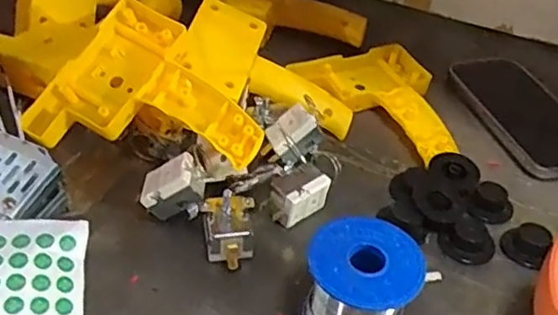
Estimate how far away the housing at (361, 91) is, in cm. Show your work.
Edge pixels: (322, 58), (458, 152)
Real size ≈ 15.2 cm
Apparent size = sqrt((458 - 322)^2 + (152 - 58)^2) = 165 px
Focal length ≈ 590 px
Depth = focal length * real size / apparent size = 590 * 15.2 / 165 = 54.4 cm
